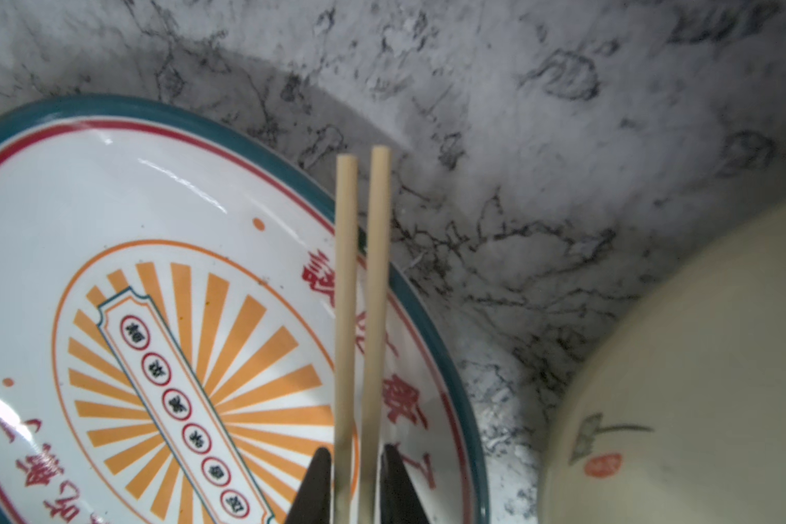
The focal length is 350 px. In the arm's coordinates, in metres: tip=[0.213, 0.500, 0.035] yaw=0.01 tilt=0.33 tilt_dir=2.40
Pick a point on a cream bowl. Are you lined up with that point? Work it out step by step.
Cream bowl: at (703, 400)
Where the gripper would land: (358, 469)
Gap right in the picture ≈ 0.083 m
Gap up in the picture ≈ 0.023 m
Picture right, in the arm's axes = (cos(yaw), sin(yaw)) = (cos(0.01), sin(0.01)) = (1.000, 0.010)
Picture up, in the arm's axes = (-sin(yaw), cos(yaw)) = (-0.010, 1.000)
Move = gap right * picture right + gap up * picture up = 0.083 * (1.000, 0.010) + 0.023 * (-0.010, 1.000) = (0.083, 0.024) m
Target = tip + move = (0.213, 0.500) + (0.083, 0.024) = (0.296, 0.524) m
Distance to move = sqrt(0.083^2 + 0.024^2) = 0.086 m
Lined up (within 0.02 m)? 0.086 >= 0.02, so no
